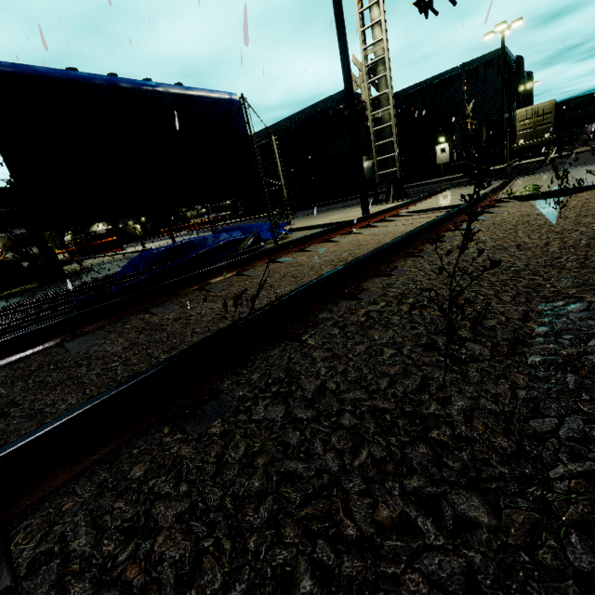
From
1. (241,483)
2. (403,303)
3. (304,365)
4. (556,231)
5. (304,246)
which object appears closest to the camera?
(241,483)

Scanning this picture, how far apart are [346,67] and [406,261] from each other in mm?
7341

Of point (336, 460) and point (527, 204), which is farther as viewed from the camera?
point (527, 204)

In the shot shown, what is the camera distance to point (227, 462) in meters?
1.01

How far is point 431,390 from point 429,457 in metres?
0.33

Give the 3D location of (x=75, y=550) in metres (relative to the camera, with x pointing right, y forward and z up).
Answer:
(-0.60, 0.81, -0.69)

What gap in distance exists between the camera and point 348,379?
1339 mm

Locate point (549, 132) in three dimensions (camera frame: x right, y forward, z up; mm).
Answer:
(20720, 24422, 13547)

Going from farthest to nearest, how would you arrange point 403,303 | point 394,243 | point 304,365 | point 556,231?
point 556,231
point 394,243
point 403,303
point 304,365

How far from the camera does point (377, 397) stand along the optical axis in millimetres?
1223

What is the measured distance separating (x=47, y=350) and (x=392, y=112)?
10890 mm

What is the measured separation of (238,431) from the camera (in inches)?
44.3

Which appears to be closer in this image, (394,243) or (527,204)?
(394,243)

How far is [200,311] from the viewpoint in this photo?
2787 millimetres

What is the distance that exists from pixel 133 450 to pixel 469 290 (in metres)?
2.15

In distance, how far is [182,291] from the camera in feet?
11.5

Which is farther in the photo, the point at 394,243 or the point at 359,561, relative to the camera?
the point at 394,243

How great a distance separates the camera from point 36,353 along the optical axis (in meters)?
2.57

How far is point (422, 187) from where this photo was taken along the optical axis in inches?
968

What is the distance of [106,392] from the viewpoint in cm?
117

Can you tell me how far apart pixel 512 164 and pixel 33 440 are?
100.0ft

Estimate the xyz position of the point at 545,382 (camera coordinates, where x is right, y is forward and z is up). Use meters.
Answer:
(1.01, 1.21, -0.35)

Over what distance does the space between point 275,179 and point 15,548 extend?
45.1m
